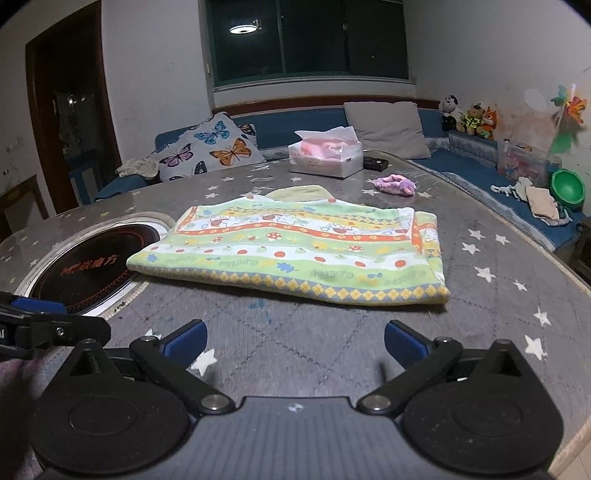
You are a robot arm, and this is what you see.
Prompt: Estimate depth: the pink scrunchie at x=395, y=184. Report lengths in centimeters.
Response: 39.0 cm

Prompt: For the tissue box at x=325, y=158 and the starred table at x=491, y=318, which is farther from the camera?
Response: the tissue box

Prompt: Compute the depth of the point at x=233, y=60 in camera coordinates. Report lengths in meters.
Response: 2.099 m

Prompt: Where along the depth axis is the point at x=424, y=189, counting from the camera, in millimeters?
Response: 412 mm

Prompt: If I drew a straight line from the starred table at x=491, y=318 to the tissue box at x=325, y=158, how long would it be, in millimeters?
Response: 383 mm

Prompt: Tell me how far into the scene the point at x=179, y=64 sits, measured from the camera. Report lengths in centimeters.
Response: 151.5 cm

